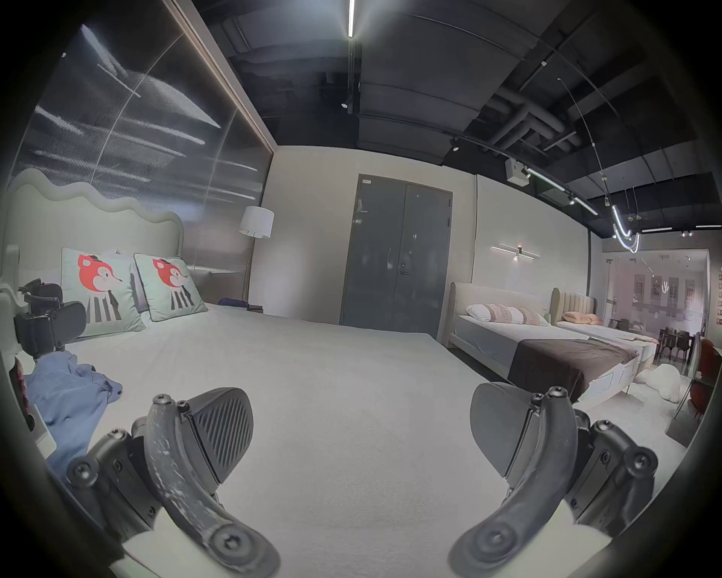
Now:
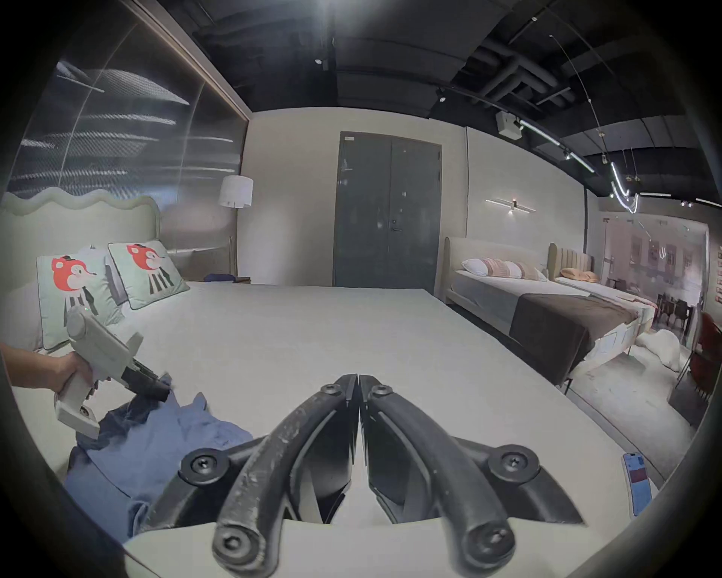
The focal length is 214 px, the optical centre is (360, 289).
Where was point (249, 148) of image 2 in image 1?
[272, 179]
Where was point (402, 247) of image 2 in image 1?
[409, 290]
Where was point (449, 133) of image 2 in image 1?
[460, 181]
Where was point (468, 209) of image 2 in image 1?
[474, 255]
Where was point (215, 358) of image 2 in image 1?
[242, 380]
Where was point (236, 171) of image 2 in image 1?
[257, 199]
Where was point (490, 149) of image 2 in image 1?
[498, 197]
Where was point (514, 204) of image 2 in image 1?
[519, 251]
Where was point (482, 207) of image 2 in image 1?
[488, 253]
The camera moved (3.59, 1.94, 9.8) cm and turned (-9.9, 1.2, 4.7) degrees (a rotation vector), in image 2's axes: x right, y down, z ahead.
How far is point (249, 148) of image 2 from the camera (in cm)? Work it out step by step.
Match in image 1: (272, 179)
Lens distortion: too large to triangulate
Depth ≈ 233.5 cm
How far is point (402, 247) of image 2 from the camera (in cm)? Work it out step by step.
Match in image 1: (409, 290)
Lens distortion: small
With the camera's turn undone = (409, 290) rotated by (9.9, -1.2, -4.7) degrees = (403, 249)
Parallax in y = 249 - 247 = 2 px, too small to triangulate
Depth ≈ 281.2 cm
